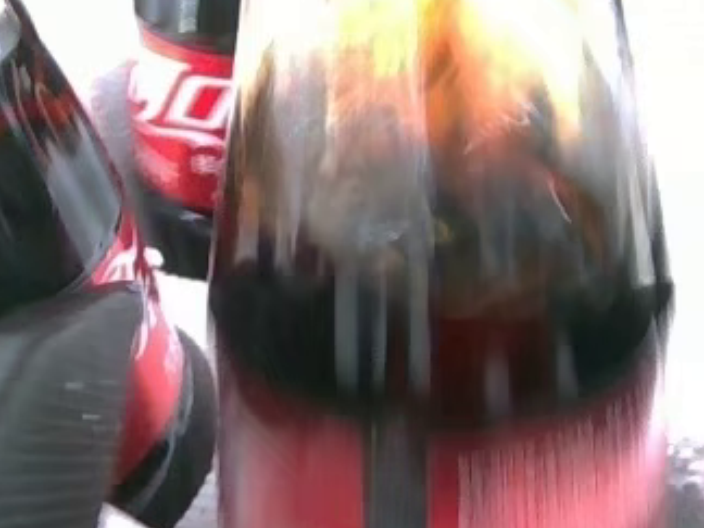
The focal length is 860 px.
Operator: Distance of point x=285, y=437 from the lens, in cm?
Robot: approximately 8.4 centimetres
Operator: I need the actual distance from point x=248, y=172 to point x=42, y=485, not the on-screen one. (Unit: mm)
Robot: approximately 36 millimetres
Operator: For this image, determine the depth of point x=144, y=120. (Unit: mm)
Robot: approximately 169 millimetres
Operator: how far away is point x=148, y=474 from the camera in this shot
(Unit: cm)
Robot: approximately 12.9 centimetres
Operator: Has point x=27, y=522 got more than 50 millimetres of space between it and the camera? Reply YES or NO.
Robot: YES
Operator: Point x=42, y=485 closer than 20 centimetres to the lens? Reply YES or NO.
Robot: YES
